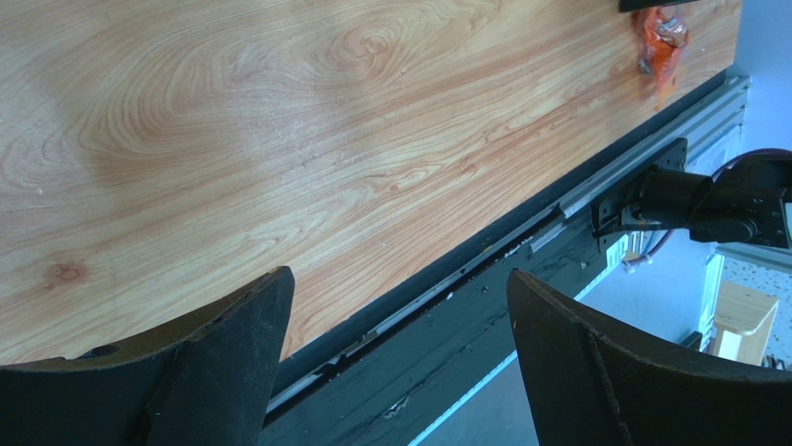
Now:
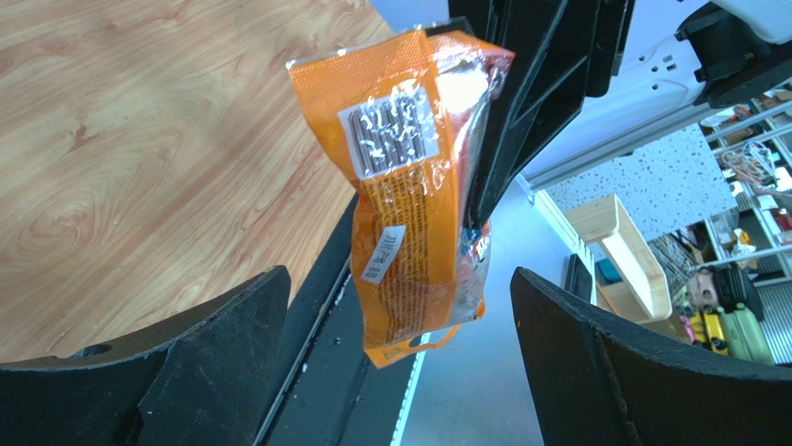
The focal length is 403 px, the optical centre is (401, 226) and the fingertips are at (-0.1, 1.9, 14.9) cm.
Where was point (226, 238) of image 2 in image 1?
[469, 141]
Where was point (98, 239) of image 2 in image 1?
[382, 79]
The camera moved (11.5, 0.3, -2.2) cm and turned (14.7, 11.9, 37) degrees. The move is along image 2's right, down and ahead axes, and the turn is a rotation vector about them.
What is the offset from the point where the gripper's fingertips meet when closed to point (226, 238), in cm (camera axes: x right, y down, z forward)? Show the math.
Match in image 1: (469, 141)
Lens distortion: small
Corrected for the turn = (469, 141) rotated by (-14.7, -11.9, -37) degrees = (358, 242)
Shift in x = 358 - 226 = 132 px
Pixels from centre = 358 - 401 = -43 px
Depth = (focal length × move right - pixels from centre × move ahead) / shift = (403 × 11.5 - (-43) × (-2.2)) / 132 = (4634.5 - 94.6) / 132 = 4539.9 / 132 = 34.4 cm
Right of the camera ≈ -15.1 cm
Down from the camera ≈ 1.0 cm
From the fingertips = (right, down, depth) - fingertips = (-15.1, 1.0, 34.4) - (-0.1, 1.9, 14.9) = (-15.0, -0.9, 19.5) cm
If I closed now, would that point be between the fingertips? no
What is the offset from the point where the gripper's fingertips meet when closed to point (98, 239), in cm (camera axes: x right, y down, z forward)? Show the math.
Match in image 1: (382, 79)
Lens distortion: small
Corrected for the turn = (382, 79) rotated by (-14.7, -11.9, -37) degrees = (251, 244)
Shift in x = 251 - 98 = 153 px
Pixels from centre = 251 - 401 = -150 px
Depth = (focal length × move right - pixels from centre × move ahead) / shift = (403 × 11.5 - (-150) × (-2.2)) / 153 = (4634.5 - 330) / 153 = 4304.5 / 153 = 28.1 cm
Right of the camera ≈ -21.5 cm
Down from the camera ≈ 0.9 cm
From the fingertips = (right, down, depth) - fingertips = (-21.5, 0.9, 28.1) - (-0.1, 1.9, 14.9) = (-21.4, -1.0, 13.2) cm
If I closed now, would that point be between the fingertips? no
